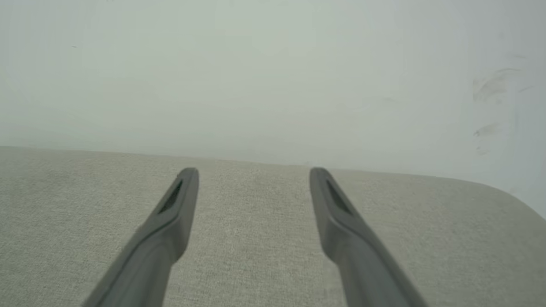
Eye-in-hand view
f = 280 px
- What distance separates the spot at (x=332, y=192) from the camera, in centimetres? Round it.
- approx. 9 centimetres
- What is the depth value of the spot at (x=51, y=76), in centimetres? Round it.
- approx. 59 centimetres
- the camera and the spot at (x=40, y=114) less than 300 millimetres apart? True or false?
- false
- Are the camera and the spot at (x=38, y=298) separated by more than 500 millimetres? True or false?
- false
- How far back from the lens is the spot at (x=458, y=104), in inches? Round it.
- approx. 22 inches
